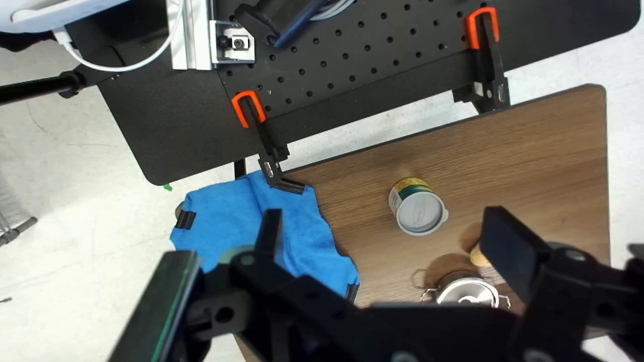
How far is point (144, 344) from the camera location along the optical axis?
8.1 cm

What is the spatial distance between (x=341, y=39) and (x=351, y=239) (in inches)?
11.77

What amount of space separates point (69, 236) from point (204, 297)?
165.1 cm

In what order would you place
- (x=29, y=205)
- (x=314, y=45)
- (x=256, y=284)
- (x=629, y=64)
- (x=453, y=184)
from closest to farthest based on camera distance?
(x=256, y=284) < (x=314, y=45) < (x=453, y=184) < (x=629, y=64) < (x=29, y=205)

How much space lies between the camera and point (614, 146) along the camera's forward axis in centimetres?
131.6

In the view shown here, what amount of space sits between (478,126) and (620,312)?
0.438 metres

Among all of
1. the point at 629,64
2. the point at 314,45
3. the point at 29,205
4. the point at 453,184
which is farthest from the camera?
the point at 29,205

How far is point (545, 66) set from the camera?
1232 millimetres

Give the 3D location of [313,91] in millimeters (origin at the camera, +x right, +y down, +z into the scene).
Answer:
(-12, -107, 431)

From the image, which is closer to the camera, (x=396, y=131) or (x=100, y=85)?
(x=100, y=85)

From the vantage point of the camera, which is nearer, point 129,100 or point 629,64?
point 129,100

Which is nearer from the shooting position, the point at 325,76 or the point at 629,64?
the point at 325,76

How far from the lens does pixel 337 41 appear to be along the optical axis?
0.414 m

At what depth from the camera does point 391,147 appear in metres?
0.527

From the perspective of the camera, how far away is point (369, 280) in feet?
1.978

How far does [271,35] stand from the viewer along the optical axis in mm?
400

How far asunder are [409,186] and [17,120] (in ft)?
4.692

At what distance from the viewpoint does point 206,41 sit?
0.395m

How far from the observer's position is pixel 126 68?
40.9 cm

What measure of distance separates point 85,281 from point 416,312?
5.805 ft

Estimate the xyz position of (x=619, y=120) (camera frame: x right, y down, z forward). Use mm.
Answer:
(1032, -217, 1288)

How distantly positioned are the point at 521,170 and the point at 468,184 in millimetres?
77

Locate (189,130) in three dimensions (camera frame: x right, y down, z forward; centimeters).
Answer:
(-16.5, -6.4, 45.6)
